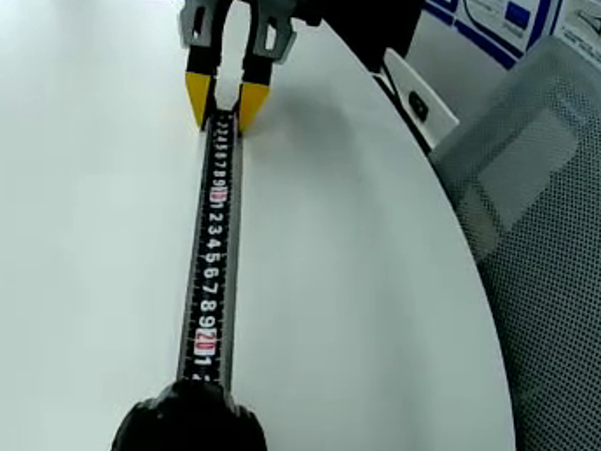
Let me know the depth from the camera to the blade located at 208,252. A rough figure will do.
20 cm
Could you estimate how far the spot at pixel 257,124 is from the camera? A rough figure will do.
32 cm
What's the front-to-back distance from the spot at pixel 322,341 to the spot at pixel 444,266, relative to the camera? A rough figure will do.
7 cm
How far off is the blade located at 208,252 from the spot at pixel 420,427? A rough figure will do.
15 cm
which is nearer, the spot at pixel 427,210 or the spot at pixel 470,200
the spot at pixel 427,210
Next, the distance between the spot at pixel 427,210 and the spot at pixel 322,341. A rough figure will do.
16 cm
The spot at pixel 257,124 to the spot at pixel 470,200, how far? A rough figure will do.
21 cm
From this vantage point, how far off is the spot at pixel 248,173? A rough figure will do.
27 cm
